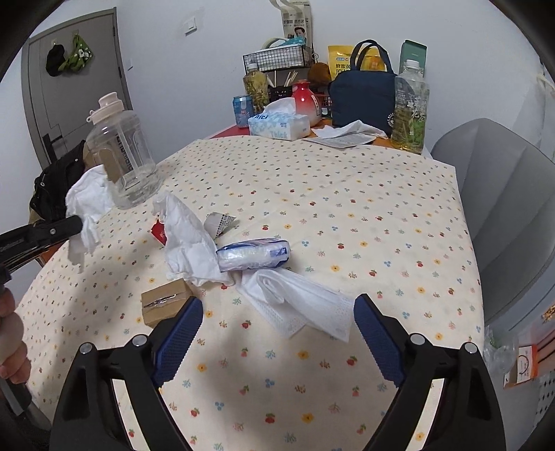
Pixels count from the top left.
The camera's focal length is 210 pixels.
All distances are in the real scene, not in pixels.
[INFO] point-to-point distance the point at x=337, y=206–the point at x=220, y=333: 20 centimeters
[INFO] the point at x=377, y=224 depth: 24 centimeters
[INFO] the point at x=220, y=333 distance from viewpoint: 16 centimeters
